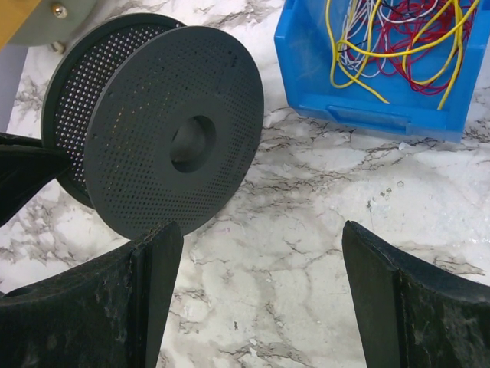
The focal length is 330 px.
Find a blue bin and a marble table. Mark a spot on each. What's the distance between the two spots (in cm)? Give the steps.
Blue bin: at (374, 115), depth ≈ 28.5 cm
Marble table: at (481, 199), depth ≈ 28.5 cm
Difference in the image plane ≈ 11.8 cm
Depth difference = 28.5 − 28.5 = 0.0 cm
Straight-line distance = √(difference in the image plane² + depth difference²) = √(11.8² + 0.0²) = 11.8 cm
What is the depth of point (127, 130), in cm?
23.5
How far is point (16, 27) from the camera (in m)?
0.481
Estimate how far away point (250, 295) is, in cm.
36.4
